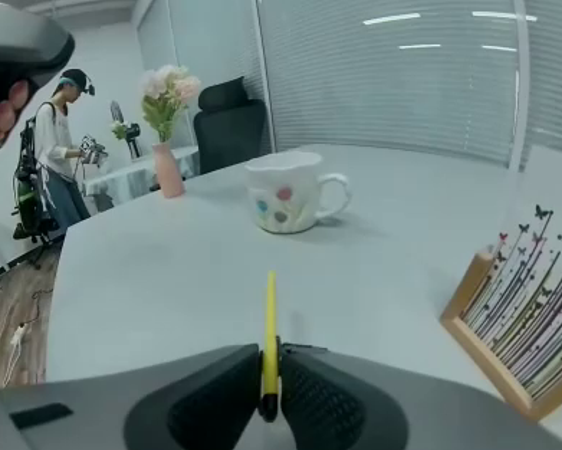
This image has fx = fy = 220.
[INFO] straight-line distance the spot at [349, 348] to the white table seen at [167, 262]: 23.0 cm.
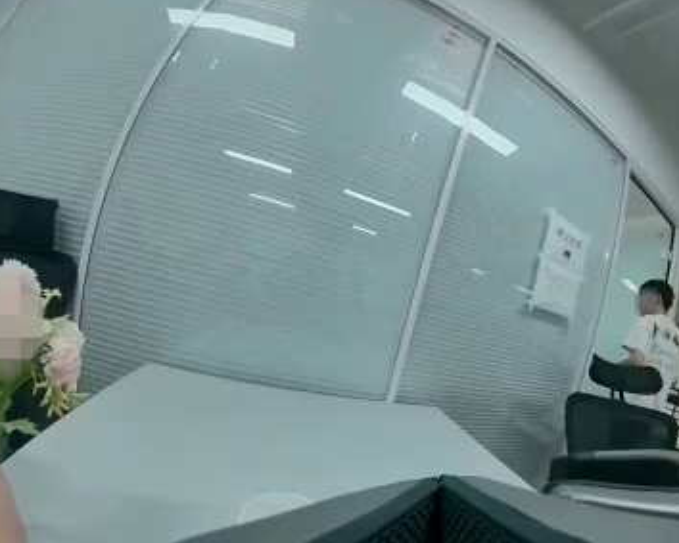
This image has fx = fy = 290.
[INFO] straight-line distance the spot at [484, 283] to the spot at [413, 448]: 70.6 cm.
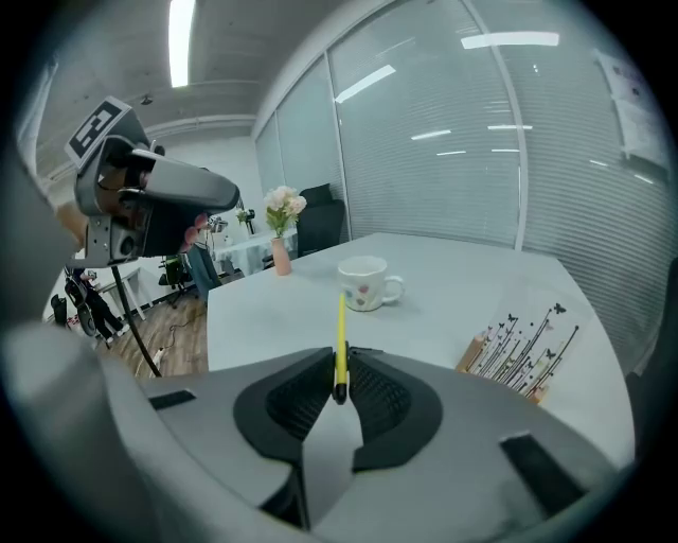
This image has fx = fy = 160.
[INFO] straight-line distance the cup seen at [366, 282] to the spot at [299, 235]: 131.3 cm.
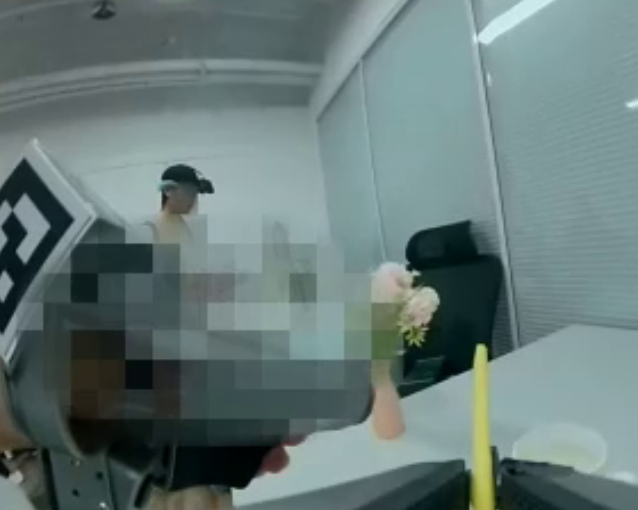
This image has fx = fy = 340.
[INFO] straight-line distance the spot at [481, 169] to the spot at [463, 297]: 52.5 cm.
